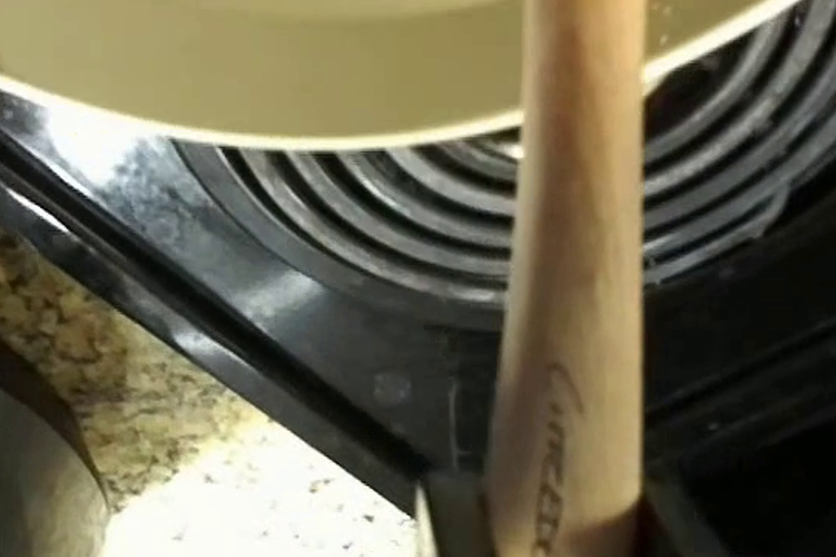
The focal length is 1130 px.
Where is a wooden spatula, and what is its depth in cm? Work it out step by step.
Position in the image: (565, 443)
Endpoints: (508, 306), (642, 312)
Apparent size = sqrt((642 - 508)**2 + (312 - 306)**2) = 134 px
Physical size ~ 1.9 cm
Distance from the camera = focal length * physical size / apparent size = 1130 * 1.9 / 134 = 16.0 cm
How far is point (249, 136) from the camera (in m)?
0.234
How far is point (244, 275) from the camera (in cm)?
36.0
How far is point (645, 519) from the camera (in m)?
0.161
